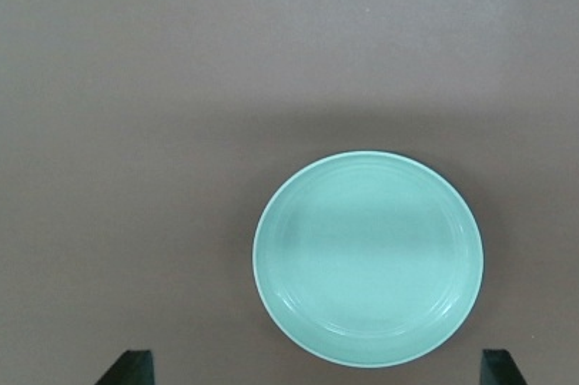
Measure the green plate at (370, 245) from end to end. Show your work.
Real size ≈ 19.7 cm
Edges: (254, 259), (482, 259)
Size in the image = 482 − 254 = 228 px
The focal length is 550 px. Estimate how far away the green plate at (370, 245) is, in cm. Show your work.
Depth = focal length × real size ÷ size in the image = 550 × 19.7 ÷ 228 = 47.5 cm
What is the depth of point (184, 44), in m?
0.47
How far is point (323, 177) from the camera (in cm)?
47.7
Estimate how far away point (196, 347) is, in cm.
52.8
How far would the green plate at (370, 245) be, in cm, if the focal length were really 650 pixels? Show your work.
Depth = focal length × real size ÷ size in the image = 650 × 19.7 ÷ 228 = 56.2 cm
